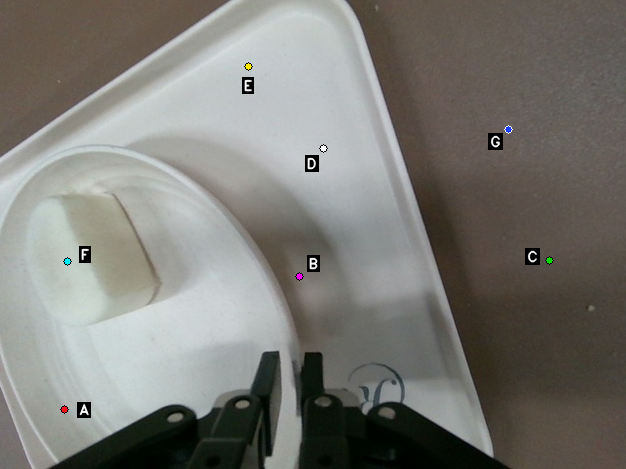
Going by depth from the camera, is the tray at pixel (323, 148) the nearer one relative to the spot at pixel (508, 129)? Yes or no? No
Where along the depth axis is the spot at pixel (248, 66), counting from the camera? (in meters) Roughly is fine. Estimated at 0.16m.
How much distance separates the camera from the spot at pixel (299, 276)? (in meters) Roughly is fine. Its depth is about 0.17m.
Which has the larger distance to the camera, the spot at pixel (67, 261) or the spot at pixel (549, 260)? It's the spot at pixel (67, 261).
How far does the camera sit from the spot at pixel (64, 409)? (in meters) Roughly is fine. Maybe 0.21m.
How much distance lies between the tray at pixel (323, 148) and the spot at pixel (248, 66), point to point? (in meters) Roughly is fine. ~0.05m
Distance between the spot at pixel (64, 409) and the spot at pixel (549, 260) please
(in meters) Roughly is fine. 0.26m or so.
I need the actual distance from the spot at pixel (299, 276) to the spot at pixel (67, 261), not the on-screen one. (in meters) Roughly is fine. Roughly 0.10m in a straight line.
